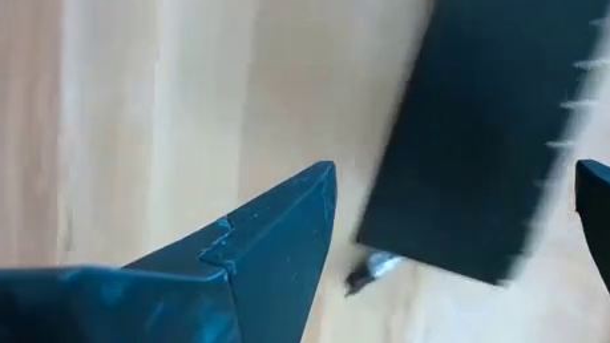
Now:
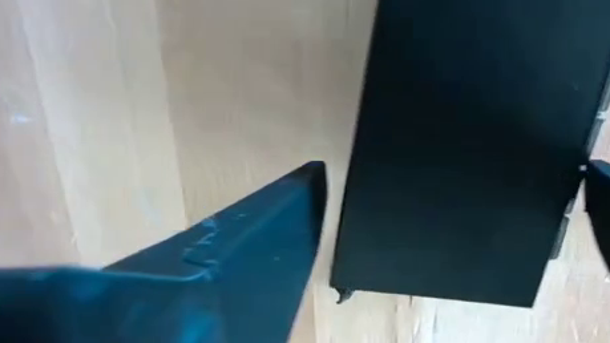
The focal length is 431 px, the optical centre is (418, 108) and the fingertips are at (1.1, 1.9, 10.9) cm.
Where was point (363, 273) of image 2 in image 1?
[387, 237]
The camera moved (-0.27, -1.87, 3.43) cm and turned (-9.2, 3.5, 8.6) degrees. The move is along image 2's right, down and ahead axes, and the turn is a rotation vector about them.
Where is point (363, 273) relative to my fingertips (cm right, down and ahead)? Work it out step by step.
In image 1: (387, 237)
Lens distortion: small
Corrected for the turn = (387, 237) rotated by (9.2, -3.5, -8.6) degrees = (376, 170)
Disparity in y = 170 - 273 = -103 px
Pixels from centre = 170 - 108 = 62 px
Depth = (focal length * move down - pixels from centre * move ahead) / disparity = (431 * (-1.87) - 62 * 3.43) / (-103) = (-805.97 - 212.66) / (-103) = -1018.63 / (-103) = 9.9 cm
Right of the camera = (x - centre x) * depth / focal length = (363 - 418) * 9.9 / 431 = -1.3 cm
Down from the camera = (y - centre y) * depth / focal length = (273 - 108) * 9.9 / 431 = 3.8 cm
From the fingertips = (right, down, depth) - fingertips = (-1.3, 3.8, 9.9) - (1.1, 1.9, 10.9) = (-2.4, 1.9, -1.0) cm
Is that point where the fingertips would close? maybe
